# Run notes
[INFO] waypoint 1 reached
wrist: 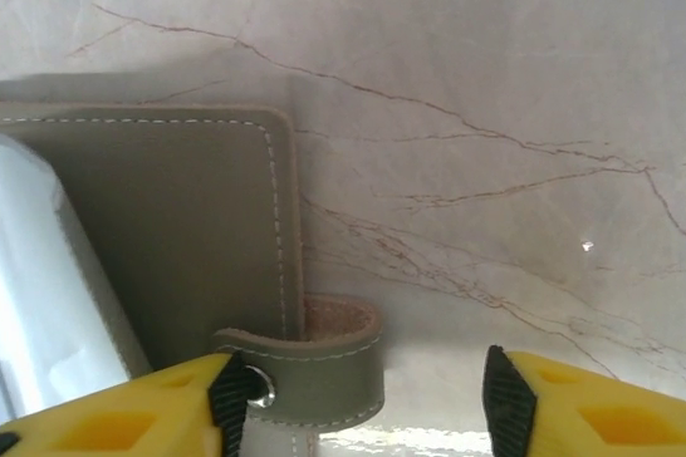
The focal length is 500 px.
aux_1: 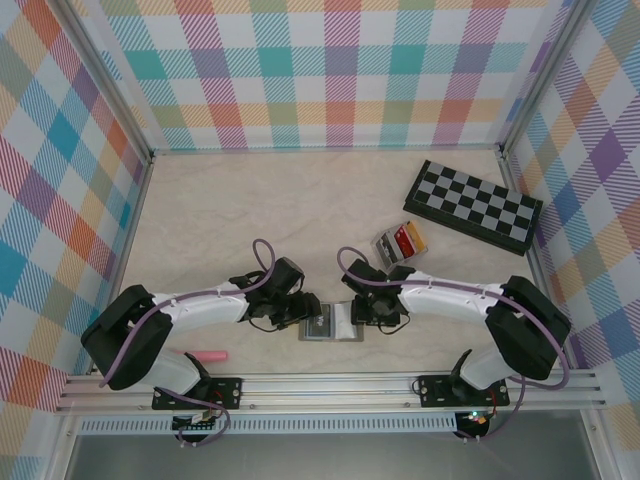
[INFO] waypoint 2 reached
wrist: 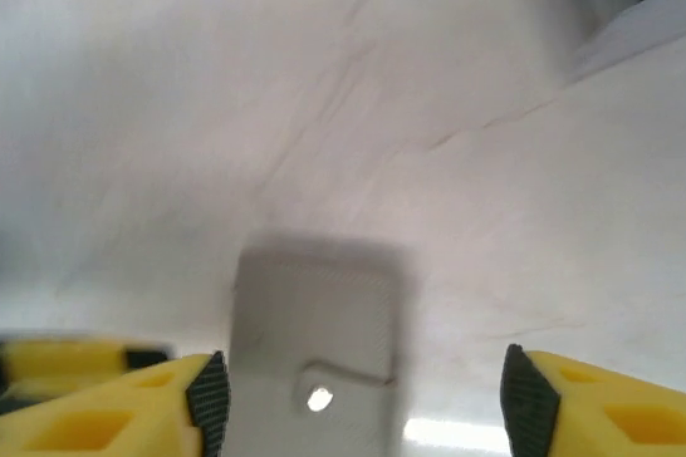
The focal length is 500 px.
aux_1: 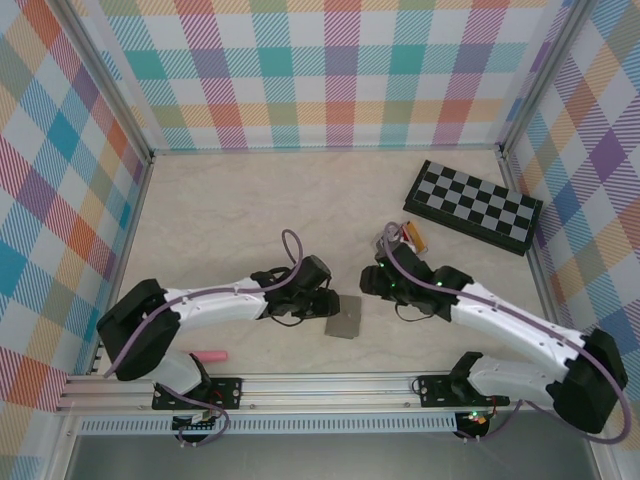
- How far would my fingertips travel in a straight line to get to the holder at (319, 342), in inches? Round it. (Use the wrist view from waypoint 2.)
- About 5 inches from the holder at (319, 342).
